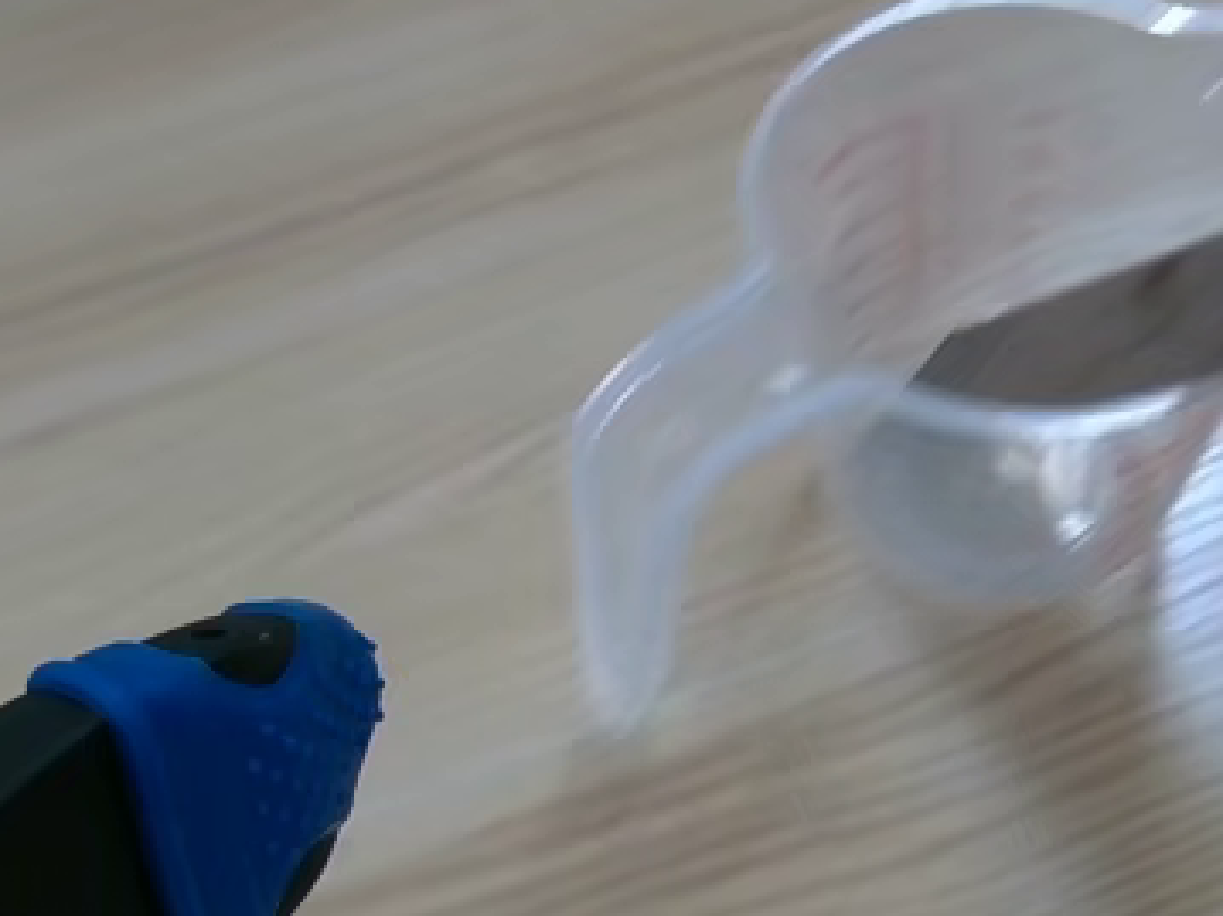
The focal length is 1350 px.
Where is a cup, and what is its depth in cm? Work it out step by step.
Location: (1006, 141)
Edges: (849, 31), (1013, 604)
Span in the image = √((1013 − 849)² + (604 − 31)²) = 596 px
Actual span ≈ 11.4 cm
Distance from the camera = focal length × actual span / span in the image = 1350 × 11.4 / 596 = 25.8 cm
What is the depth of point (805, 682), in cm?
27.0
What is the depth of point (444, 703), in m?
0.274
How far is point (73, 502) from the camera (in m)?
0.306
